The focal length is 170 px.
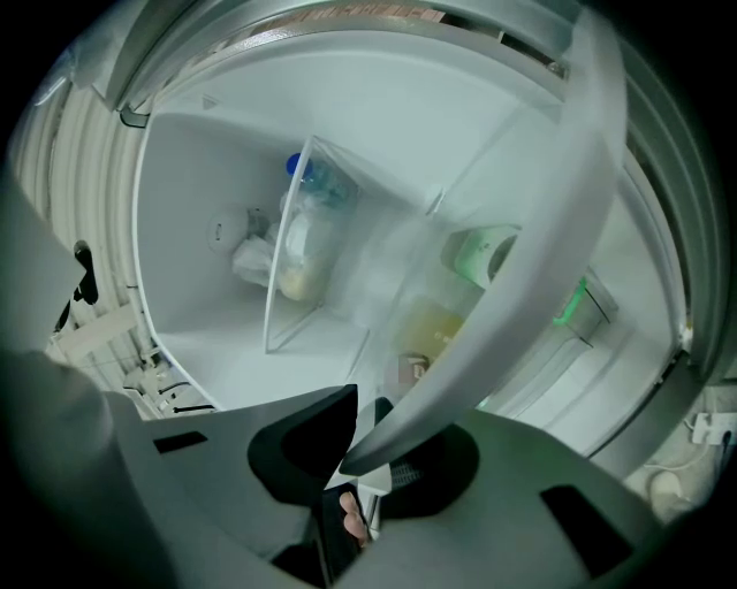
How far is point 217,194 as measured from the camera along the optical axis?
0.254 meters

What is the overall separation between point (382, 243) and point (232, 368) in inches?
18.84

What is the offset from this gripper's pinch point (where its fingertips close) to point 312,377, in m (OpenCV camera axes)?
(-0.112, 0.120, 0.246)

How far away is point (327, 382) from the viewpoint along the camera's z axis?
0.358m

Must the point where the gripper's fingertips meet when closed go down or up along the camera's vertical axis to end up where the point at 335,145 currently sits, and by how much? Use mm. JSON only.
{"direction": "up", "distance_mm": 260}

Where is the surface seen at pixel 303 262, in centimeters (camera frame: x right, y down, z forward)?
(-13.7, -7.6, 35.7)

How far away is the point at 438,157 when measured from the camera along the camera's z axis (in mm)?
138

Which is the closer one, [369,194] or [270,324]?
[270,324]

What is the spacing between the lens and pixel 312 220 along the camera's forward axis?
308 mm

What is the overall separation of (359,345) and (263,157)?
0.553m

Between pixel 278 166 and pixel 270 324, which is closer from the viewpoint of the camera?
pixel 270 324

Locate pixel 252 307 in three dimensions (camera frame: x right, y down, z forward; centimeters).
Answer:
(-32.7, 2.7, 44.5)

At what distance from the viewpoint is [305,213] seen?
0.971 feet

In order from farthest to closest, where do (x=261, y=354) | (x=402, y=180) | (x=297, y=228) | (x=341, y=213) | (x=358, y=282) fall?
(x=358, y=282), (x=341, y=213), (x=261, y=354), (x=297, y=228), (x=402, y=180)

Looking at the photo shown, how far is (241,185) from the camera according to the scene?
0.973 feet

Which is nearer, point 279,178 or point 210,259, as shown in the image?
point 210,259

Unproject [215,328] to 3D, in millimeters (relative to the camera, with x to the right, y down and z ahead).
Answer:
(-356, 71, 332)

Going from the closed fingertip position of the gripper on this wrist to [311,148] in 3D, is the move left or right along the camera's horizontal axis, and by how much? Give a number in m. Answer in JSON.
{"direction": "left", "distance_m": 0.067}

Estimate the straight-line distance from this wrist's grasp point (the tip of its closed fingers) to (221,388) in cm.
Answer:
31.2

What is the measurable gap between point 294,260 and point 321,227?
9.2cm

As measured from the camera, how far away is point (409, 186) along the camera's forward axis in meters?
0.269

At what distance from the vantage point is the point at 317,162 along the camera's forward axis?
24.3cm

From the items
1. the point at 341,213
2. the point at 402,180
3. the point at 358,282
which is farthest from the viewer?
the point at 358,282

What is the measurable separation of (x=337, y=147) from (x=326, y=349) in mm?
426

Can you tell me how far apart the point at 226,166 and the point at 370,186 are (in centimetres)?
31.3

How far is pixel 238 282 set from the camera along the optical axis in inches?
16.38

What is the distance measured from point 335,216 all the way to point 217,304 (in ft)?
1.233
